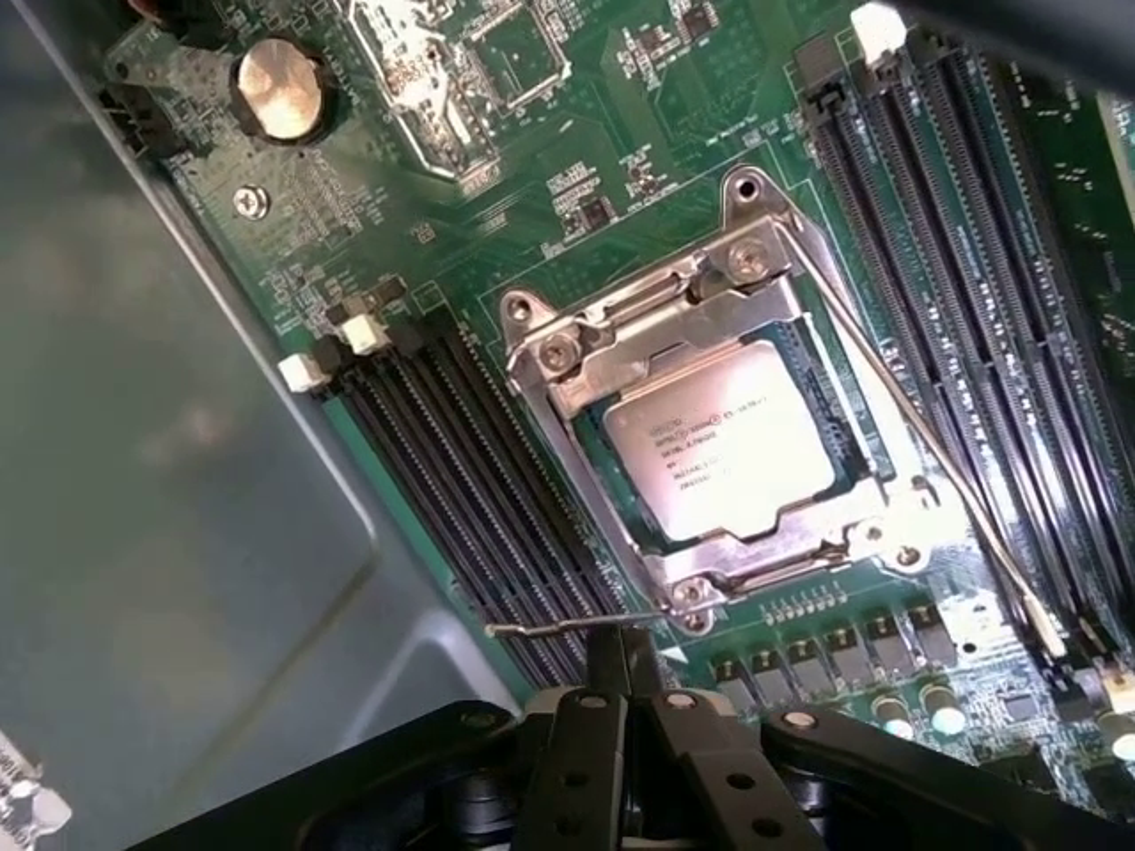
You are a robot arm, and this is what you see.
[INFO] pixel of the green board: (382, 222)
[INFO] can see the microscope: No
